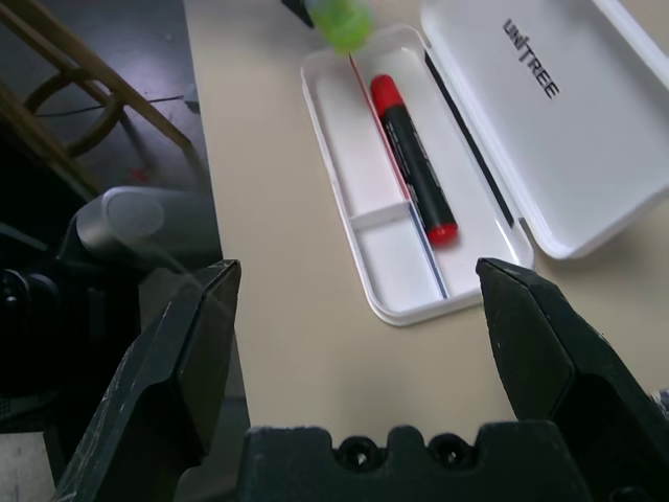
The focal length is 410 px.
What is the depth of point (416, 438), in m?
0.062
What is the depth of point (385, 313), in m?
0.212
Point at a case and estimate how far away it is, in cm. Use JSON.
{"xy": [537, 104], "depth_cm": 20.0}
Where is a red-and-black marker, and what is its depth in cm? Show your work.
Position in the image: (414, 164)
Endpoints: (399, 165), (426, 154)
Size in pixels = sqrt((426 - 399)**2 + (165 - 154)**2) = 29 px
True size ~ 1.7 cm
Depth = focal length * true size / size in pixels = 410 * 1.7 / 29 = 24.0 cm
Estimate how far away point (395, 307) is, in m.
0.215
